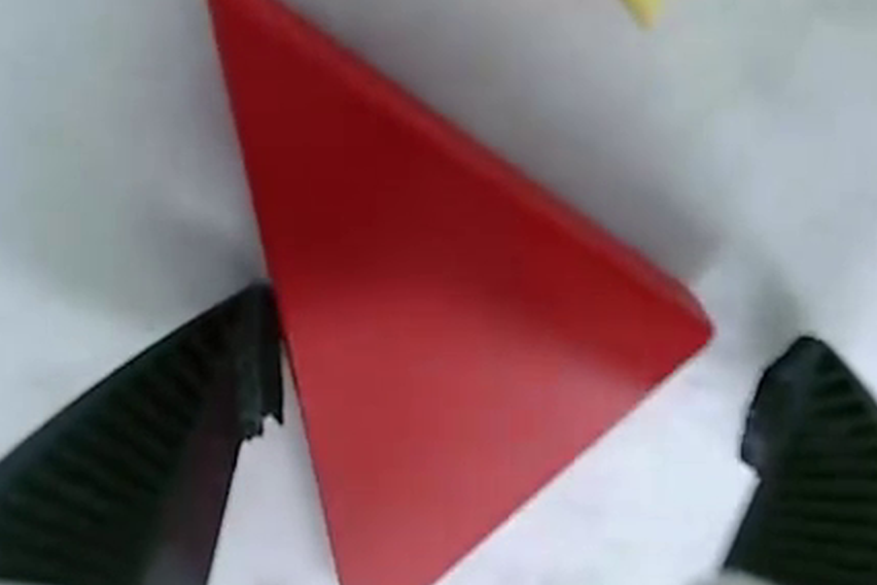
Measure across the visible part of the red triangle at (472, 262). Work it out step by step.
Physical size ≈ 4.5 cm
Endpoints: (278, 307), (607, 232)
Size in the image = sqrt((607 - 278)^2 + (307 - 232)^2) = 337 px
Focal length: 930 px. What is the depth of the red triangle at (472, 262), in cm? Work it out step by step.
Distance from the camera = focal length * physical size / size in the image = 930 * 4.5 / 337 = 12.4 cm
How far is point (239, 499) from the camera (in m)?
0.15
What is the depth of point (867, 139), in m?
0.12
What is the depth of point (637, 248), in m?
0.13
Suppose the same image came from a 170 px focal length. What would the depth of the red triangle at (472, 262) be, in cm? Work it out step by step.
Distance from the camera = focal length * physical size / size in the image = 170 * 4.5 / 337 = 2.3 cm
